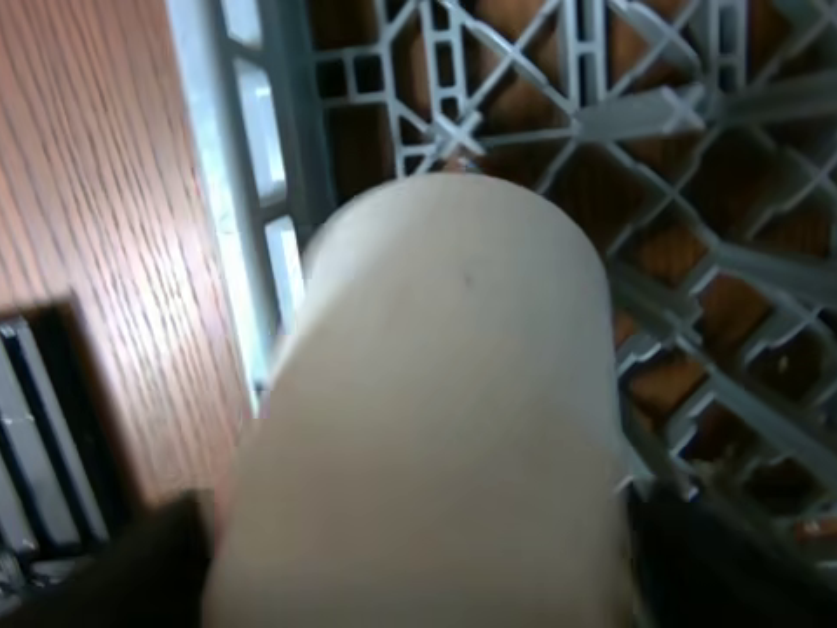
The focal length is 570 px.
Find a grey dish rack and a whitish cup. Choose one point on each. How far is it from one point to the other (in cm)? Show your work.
Grey dish rack: pixel (759, 262), depth ≈ 21.2 cm
Whitish cup: pixel (445, 402), depth ≈ 7.3 cm
Offset in the image plane ≈ 13.0 cm
Depth offset = 21.2 − 7.3 = 13.9 cm
Total distance = √(offset in the image plane² + depth offset²) = √(13.0² + 13.9²) = 19.0 cm
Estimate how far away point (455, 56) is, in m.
0.198
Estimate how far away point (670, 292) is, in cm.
22.3
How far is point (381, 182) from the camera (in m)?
0.214
